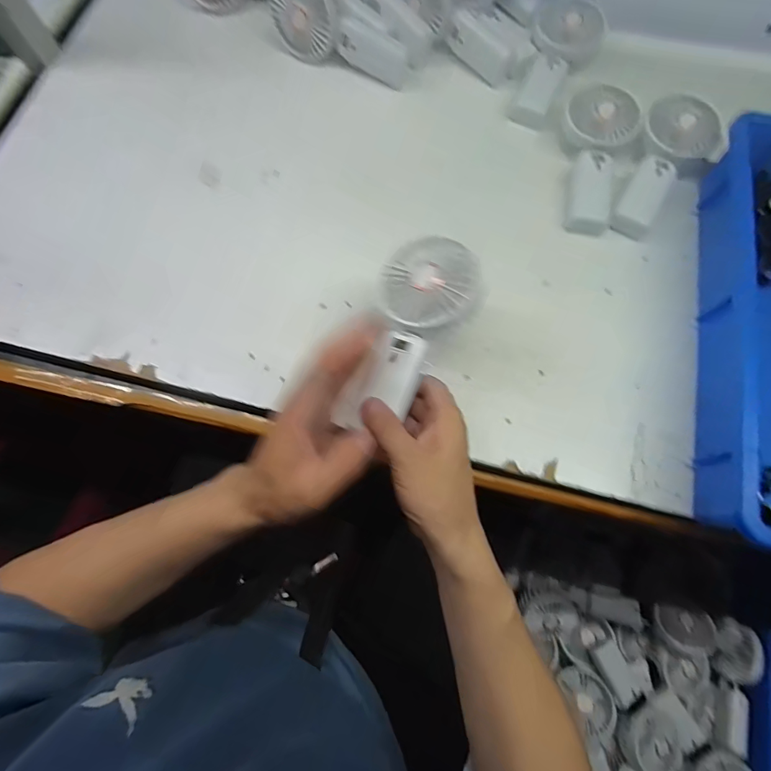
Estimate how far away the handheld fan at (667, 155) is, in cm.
48.2
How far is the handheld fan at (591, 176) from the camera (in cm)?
49.2
